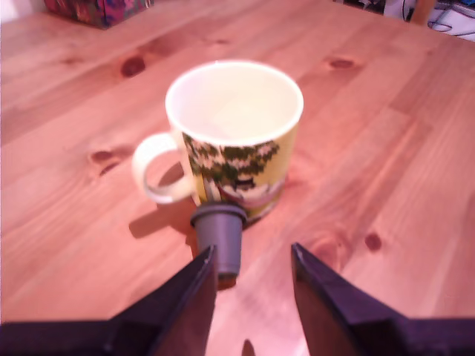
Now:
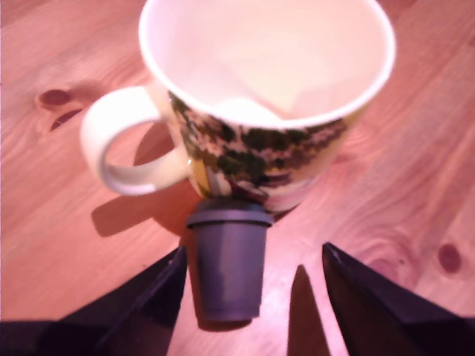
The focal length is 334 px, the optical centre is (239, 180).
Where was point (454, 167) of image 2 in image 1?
[376, 185]
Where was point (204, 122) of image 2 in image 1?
[201, 146]
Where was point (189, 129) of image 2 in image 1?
[193, 153]
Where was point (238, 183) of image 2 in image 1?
[223, 188]
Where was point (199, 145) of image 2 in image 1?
[199, 163]
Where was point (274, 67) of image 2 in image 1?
[246, 126]
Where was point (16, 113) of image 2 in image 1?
[75, 167]
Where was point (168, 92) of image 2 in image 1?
[182, 132]
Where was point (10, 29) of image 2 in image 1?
[67, 114]
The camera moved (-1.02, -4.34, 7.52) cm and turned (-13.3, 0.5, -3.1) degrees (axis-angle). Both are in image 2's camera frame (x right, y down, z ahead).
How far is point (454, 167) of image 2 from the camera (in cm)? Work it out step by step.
Same point in image 1: (376, 185)
Lens distortion: small
Without the rotation = (376, 185) rotated by (13.3, -0.5, 3.1) degrees = (377, 114)
Disparity in x = 377 − 454 = -77 px
Pixels from centre = 377 − 239 = 138 px
Depth = (focal length × move right − pixels from centre × move ahead) ÷ disparity = (334 × (-1.02) − 138 × 7.52) ÷ (-77) = (-340.68 − 1037.76) ÷ (-77) = -1378.44 ÷ (-77) = 17.9 cm
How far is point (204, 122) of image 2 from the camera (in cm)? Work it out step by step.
Same point in image 1: (201, 146)
Lens distortion: small
Without the rotation = (201, 146) rotated by (13.3, -0.5, 3.1) degrees = (200, 62)
Disparity in y = 62 − 122 = -60 px
Pixels from centre = 62 − 180 = -118 px
Depth = (focal length × move down − pixels from centre × move ahead) ÷ disparity = (334 × (-4.34) − (-118) × 7.52) ÷ (-60) = (-1449.56 − (-887.36)) ÷ (-60) = -562.2 ÷ (-60) = 9.4 cm
